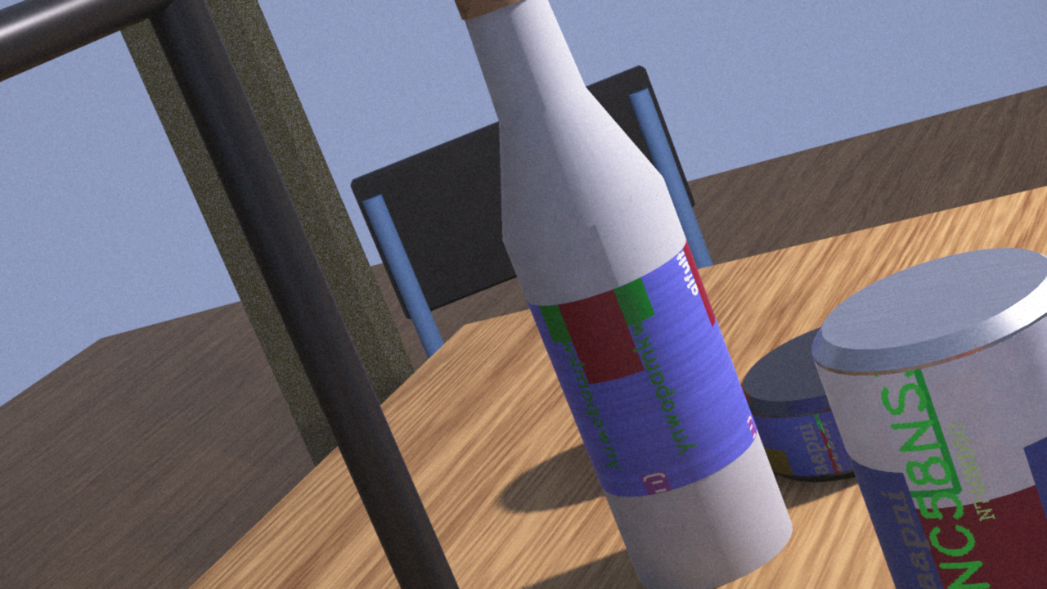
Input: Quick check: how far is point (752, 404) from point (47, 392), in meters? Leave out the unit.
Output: 5.682
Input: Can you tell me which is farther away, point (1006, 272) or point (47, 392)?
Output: point (47, 392)
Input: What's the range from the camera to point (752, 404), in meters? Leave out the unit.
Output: 0.654
